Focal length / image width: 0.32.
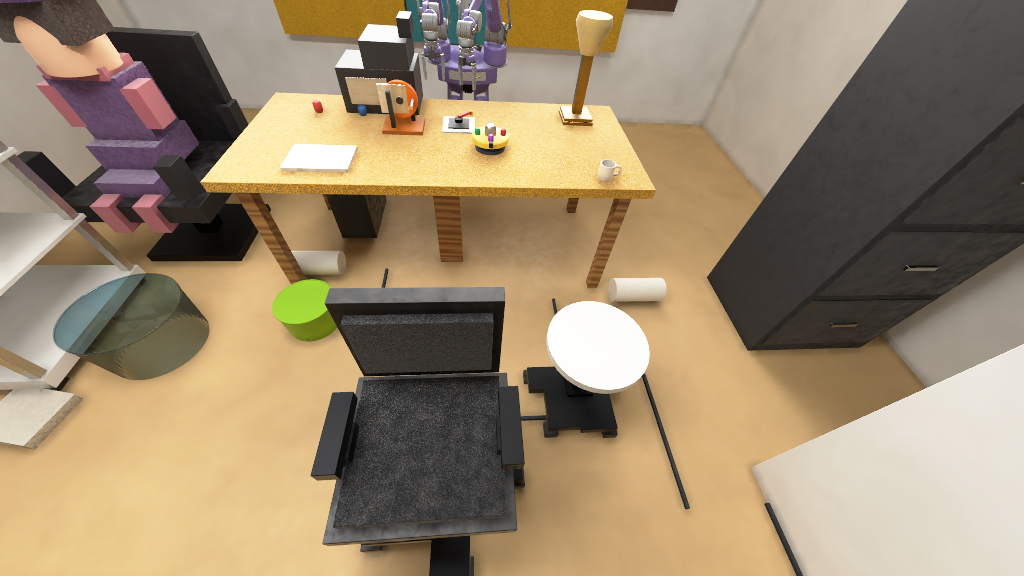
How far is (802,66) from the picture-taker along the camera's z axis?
2643 mm

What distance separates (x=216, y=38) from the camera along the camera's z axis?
116.80 inches

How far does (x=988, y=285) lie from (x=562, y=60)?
315.2 cm

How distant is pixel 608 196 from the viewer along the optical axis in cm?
166.2

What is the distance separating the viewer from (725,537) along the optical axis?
1.425m

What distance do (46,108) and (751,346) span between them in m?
4.513

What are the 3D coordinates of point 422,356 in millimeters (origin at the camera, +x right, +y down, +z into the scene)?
(-258, 197, 1032)

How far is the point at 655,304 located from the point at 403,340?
5.523 ft

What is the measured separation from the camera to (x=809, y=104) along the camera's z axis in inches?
101.97

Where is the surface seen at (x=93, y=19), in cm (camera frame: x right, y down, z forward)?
(-169.7, -108.9, 145.4)

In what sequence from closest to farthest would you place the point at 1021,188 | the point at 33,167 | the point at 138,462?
the point at 1021,188, the point at 138,462, the point at 33,167

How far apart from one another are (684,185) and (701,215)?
402mm

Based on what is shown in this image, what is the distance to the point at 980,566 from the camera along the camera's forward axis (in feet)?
2.859

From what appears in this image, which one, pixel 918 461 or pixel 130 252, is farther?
pixel 130 252

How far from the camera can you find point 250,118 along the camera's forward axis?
3.277 m

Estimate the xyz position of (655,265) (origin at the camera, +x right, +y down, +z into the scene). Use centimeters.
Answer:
(95.9, -15.0, 239.7)

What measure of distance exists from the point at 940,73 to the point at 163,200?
317.4 cm

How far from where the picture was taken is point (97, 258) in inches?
83.21

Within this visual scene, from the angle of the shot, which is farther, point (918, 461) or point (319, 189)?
point (319, 189)

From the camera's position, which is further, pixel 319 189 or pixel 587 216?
pixel 587 216

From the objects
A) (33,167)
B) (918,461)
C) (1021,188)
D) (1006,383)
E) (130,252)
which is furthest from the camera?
(130,252)

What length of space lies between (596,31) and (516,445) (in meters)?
1.813

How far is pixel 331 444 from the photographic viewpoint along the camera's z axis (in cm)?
94.3
